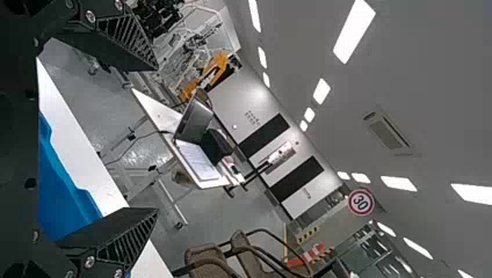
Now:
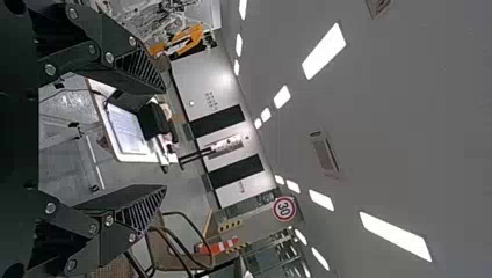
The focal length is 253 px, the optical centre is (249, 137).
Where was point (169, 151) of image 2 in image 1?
[235, 171]
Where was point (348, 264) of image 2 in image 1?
[456, 247]
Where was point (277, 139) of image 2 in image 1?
[329, 135]
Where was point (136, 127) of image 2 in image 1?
[203, 156]
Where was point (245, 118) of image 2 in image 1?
[289, 125]
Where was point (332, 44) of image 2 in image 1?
[360, 19]
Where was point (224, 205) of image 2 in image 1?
[295, 216]
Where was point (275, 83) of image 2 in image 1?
[310, 80]
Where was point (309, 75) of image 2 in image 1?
[344, 59]
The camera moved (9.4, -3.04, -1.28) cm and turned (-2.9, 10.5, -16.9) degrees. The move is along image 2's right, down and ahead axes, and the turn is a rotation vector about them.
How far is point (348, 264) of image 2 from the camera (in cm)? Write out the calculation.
Same point in image 1: (456, 247)
Lens distortion: small
Corrected for the turn = (456, 247) rotated by (2.9, -10.5, 16.9) degrees = (353, 263)
Parallax in x = 353 − 348 = 5 px, too small to triangulate
Estimated depth ≈ 528.9 cm
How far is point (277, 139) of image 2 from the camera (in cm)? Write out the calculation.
Same point in image 1: (329, 135)
Lens distortion: small
Corrected for the turn = (329, 135) rotated by (2.9, -10.5, 16.9) degrees = (280, 138)
Parallax in x = 280 − 277 = 3 px, too small to triangulate
Estimated depth ≈ 739.8 cm
